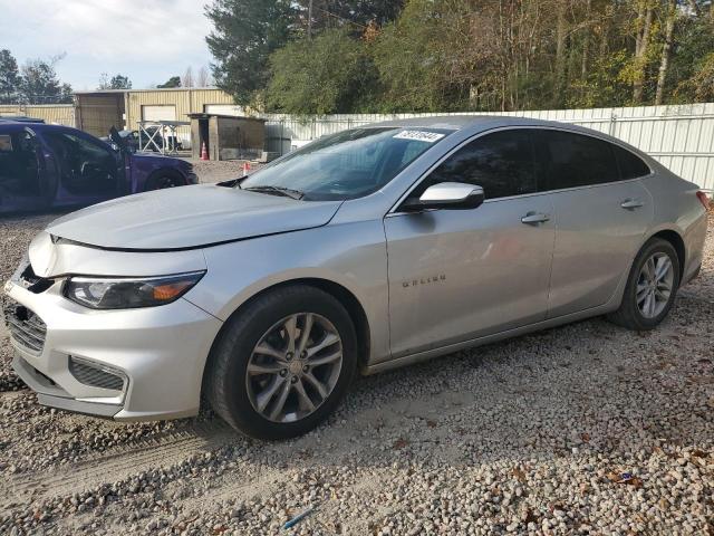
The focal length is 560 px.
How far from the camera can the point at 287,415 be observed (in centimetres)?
280

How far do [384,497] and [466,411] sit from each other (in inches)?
35.4

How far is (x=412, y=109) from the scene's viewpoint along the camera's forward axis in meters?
22.9

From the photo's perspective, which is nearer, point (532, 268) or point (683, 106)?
point (532, 268)

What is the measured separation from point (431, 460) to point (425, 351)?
68 cm

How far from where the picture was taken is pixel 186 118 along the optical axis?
4584 cm

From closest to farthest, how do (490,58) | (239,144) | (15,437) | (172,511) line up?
(172,511)
(15,437)
(490,58)
(239,144)

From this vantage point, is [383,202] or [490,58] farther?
[490,58]

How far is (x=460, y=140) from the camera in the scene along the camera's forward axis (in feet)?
11.0

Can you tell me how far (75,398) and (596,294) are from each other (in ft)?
10.9

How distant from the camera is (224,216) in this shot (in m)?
2.79

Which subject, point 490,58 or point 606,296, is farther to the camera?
point 490,58

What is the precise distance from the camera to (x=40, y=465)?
2594 millimetres

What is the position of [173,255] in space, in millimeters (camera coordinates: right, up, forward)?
(-809, 57, 2488)

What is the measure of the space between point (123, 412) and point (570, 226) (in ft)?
9.38

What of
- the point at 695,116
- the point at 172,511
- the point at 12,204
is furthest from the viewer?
the point at 695,116

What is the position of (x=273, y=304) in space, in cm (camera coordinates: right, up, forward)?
(-39, -17, 262)

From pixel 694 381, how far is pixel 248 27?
37982mm

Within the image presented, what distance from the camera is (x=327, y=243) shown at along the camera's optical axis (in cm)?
278

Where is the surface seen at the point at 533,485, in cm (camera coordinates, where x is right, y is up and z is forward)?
(79, -97, 252)

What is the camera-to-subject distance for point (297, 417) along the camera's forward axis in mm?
2824

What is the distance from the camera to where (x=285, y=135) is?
95.7 ft

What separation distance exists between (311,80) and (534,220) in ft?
81.6
